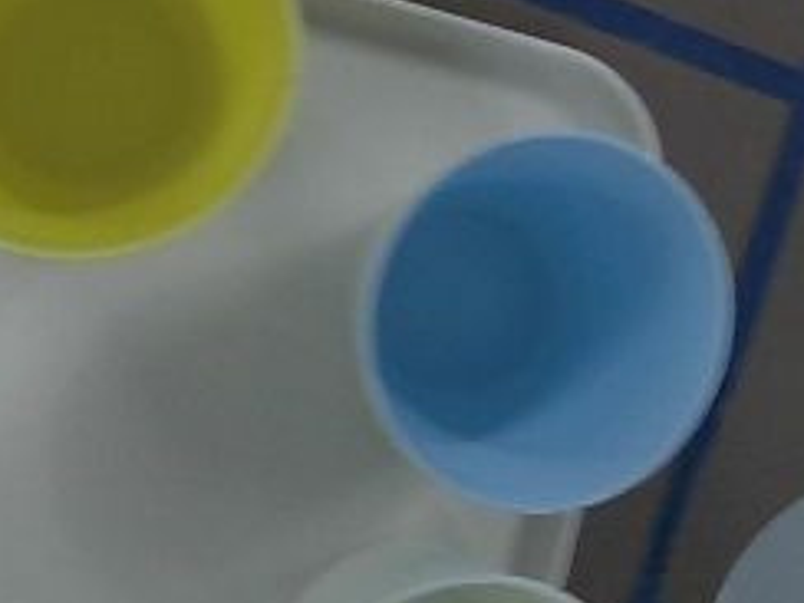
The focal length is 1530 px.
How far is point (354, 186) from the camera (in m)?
0.372
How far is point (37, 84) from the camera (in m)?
0.348
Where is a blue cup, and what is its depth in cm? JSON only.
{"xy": [548, 301], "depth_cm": 37.9}
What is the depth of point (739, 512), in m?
0.409
